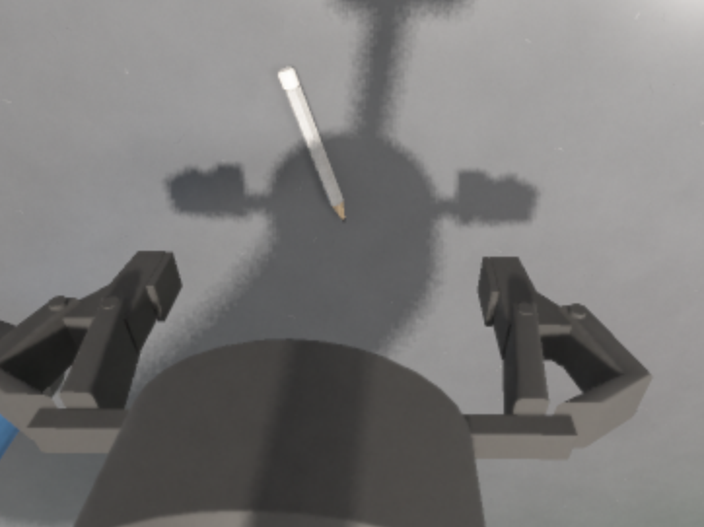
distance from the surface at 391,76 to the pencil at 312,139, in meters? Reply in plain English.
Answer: Going straight from the surface at 391,76 to the pencil at 312,139 covers 0.049 m.
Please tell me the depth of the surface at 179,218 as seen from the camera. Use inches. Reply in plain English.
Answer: The camera sees the surface at 179,218 at a depth of 11.3 in.
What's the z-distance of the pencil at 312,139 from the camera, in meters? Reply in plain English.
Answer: Seen from the camera, the pencil at 312,139 lies at a depth of 0.237 m.
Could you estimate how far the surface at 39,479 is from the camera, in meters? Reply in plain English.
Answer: The surface at 39,479 has a depth from the camera of 0.508 m.
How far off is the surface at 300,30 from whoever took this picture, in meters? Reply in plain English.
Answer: From the viewpoint of this photo, the surface at 300,30 is 0.209 m away.
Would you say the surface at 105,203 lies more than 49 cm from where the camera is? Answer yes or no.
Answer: no
